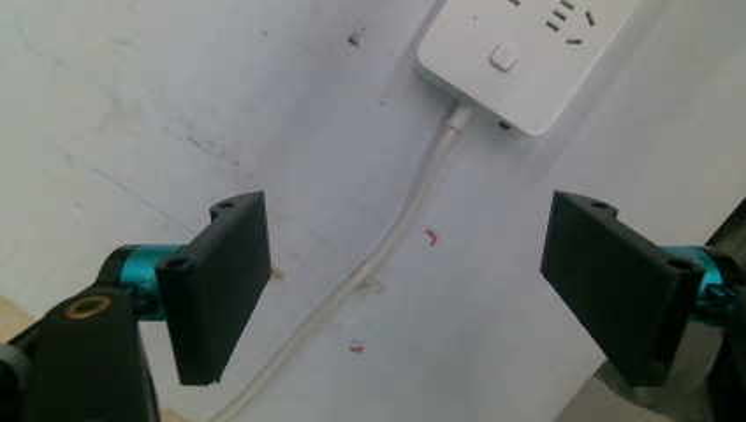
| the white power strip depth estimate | 20.6 cm |
